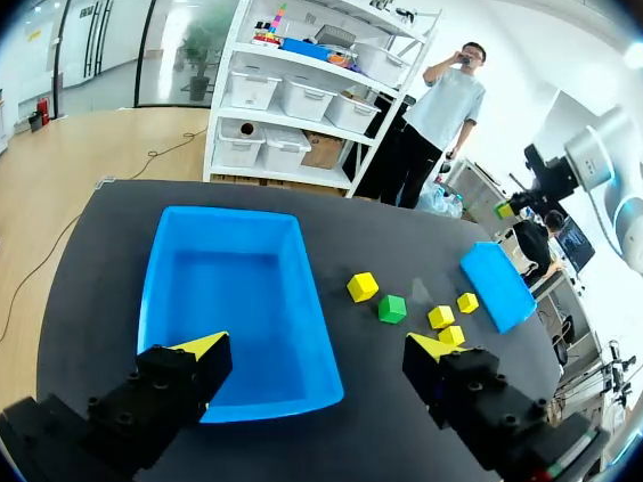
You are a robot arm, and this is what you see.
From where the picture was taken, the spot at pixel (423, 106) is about 124.8 cm away.
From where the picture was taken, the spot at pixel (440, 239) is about 57.8 cm away.
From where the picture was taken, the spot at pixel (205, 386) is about 7.2 cm away.
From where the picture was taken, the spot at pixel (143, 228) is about 28.2 cm away.
